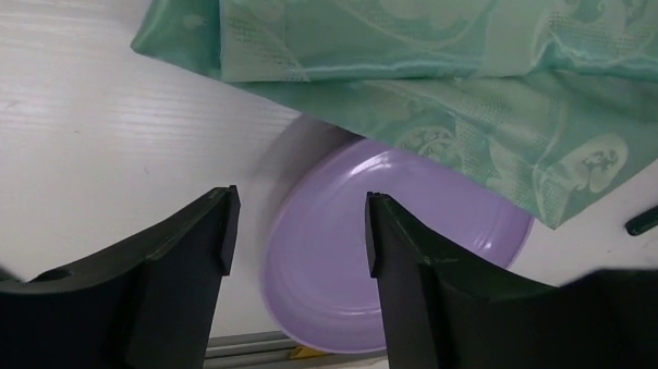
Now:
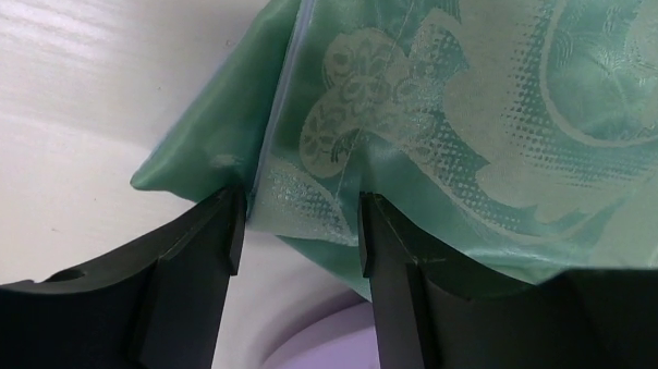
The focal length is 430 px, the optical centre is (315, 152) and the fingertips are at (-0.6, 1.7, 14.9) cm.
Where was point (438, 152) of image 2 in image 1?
out of view
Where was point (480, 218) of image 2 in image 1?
[393, 34]
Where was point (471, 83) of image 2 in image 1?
out of view
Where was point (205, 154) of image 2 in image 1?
[180, 16]
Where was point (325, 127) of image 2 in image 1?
out of view
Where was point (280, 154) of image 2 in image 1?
[234, 4]
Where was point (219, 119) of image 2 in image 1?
out of view
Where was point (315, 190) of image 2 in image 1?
[266, 35]
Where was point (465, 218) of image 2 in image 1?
[382, 37]
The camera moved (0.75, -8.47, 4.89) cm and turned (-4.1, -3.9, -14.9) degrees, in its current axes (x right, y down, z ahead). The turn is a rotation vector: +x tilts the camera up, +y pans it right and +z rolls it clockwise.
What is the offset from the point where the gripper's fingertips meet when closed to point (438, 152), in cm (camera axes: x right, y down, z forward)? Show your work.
Same point in image 1: out of view, so can't triangulate
Estimated depth ≈ 14.8 cm
Right of the camera = (x - centre x) × depth / focal length = (438 - 315) × 14.8 / 430 = 4.2 cm
Down from the camera = (y - centre y) × depth / focal length = (152 - 152) × 14.8 / 430 = 0.0 cm
From the fingertips = (right, down, depth) - fingertips = (4.2, 0.0, 14.8) - (-0.6, 1.7, 14.9) = (4.8, -1.7, -0.1) cm
If I closed now, would that point be between the fingertips? maybe
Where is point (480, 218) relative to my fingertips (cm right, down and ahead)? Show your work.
Same point in image 1: (393, 34)
Lens distortion: small
Without the rotation = (393, 34) rotated by (4.1, 3.9, 14.9) degrees = (458, 27)
Disparity in y = 27 - 218 = -191 px
Pixels from centre = 27 - 152 = -125 px
Depth = (focal length × move down - pixels from centre × move ahead) / disparity = (430 × (-8.47) - (-125) × 4.89) / (-191) = (-3642.1 - (-611.25)) / (-191) = -3030.85 / (-191) = 15.9 cm
Right of the camera = (x - centre x) × depth / focal length = (480 - 315) × 15.9 / 430 = 6.1 cm
Down from the camera = (y - centre y) × depth / focal length = (218 - 152) × 15.9 / 430 = 2.4 cm
From the fingertips = (right, down, depth) - fingertips = (6.1, 2.4, 15.9) - (-0.6, 1.7, 14.9) = (6.7, 0.7, 1.0) cm
If I closed now, would that point be between the fingertips? no
